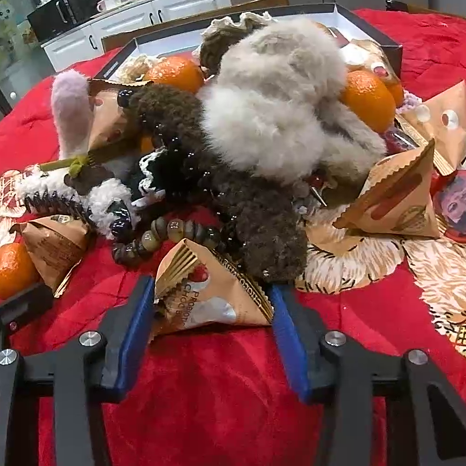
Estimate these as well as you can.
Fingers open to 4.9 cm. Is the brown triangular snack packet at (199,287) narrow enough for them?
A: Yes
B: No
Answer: A
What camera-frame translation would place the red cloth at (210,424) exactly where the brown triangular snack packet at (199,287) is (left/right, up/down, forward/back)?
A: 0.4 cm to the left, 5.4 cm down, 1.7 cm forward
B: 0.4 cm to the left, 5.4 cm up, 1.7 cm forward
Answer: B
